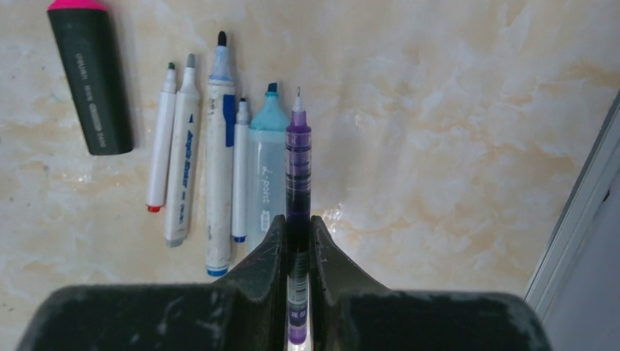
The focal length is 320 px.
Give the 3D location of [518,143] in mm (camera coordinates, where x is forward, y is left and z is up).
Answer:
(184, -122, 20)

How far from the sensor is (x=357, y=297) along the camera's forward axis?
0.034m

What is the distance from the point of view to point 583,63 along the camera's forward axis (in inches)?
6.77

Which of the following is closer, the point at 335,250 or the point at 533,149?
the point at 335,250

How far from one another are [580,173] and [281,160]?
0.179 metres

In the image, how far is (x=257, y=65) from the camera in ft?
0.566

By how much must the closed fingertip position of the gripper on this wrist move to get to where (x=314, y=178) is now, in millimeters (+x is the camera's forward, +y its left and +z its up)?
(41, -7, 20)

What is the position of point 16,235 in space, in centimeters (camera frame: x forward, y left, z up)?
(20.1, 18.9, -3.7)

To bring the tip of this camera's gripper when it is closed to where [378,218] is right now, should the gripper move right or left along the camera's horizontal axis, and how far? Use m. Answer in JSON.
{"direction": "right", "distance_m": 0.046}

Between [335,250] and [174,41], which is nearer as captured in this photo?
[335,250]

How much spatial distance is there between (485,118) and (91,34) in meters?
0.214

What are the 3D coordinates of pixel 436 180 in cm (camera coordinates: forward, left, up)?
(19.0, -7.6, -0.2)

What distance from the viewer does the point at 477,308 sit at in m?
0.033

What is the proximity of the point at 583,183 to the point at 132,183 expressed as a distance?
0.900 ft

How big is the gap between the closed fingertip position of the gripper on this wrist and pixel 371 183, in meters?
0.061

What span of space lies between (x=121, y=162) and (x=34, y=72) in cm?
6.5

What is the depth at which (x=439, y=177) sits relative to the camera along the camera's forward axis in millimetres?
189

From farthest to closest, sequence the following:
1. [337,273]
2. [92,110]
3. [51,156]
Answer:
[51,156] → [92,110] → [337,273]

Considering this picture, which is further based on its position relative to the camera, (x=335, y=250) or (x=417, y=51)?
(x=417, y=51)

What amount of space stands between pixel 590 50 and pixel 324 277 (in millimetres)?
199

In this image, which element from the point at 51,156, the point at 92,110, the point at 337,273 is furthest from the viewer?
the point at 51,156

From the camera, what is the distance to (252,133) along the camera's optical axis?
6.70 inches

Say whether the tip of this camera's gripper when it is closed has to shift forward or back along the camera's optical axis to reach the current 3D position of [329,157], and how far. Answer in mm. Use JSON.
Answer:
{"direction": "forward", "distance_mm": 37}

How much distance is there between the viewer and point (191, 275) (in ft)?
0.682

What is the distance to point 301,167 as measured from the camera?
10.6cm

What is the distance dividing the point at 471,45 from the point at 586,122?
0.272 feet

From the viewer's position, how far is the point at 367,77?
174mm
